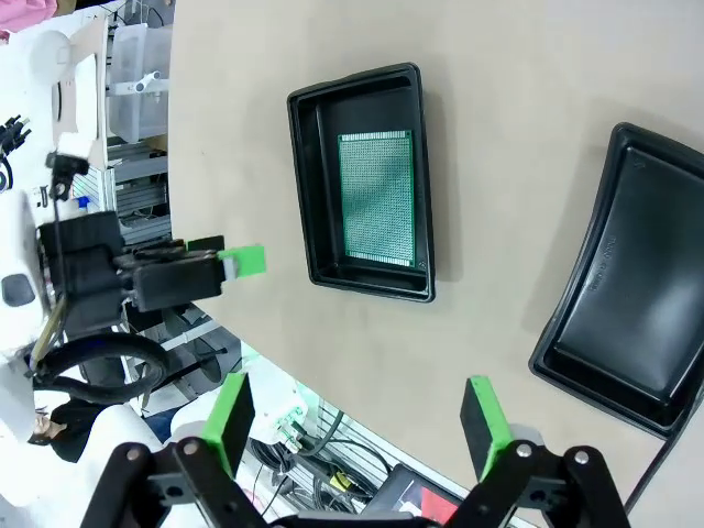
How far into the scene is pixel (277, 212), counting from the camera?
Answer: 0.445 m.
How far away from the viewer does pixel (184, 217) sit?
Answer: 0.595 m.
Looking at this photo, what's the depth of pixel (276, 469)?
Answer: 0.941 m.
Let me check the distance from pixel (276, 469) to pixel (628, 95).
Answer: 1.048 m.
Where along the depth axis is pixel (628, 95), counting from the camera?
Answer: 0.194 m.
